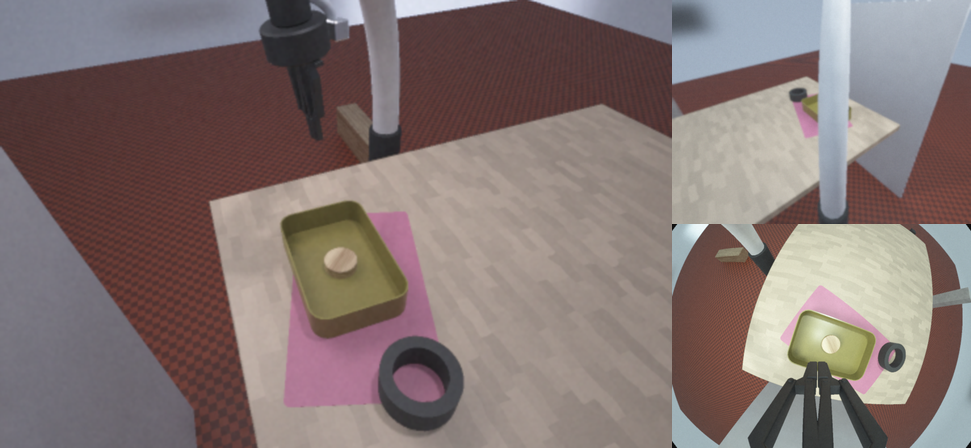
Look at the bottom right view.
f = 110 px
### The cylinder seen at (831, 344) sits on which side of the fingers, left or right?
right

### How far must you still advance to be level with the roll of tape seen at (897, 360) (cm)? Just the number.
23.4

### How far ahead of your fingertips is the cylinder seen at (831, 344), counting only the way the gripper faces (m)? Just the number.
0.228

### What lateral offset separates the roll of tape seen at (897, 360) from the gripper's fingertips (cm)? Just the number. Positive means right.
32.4

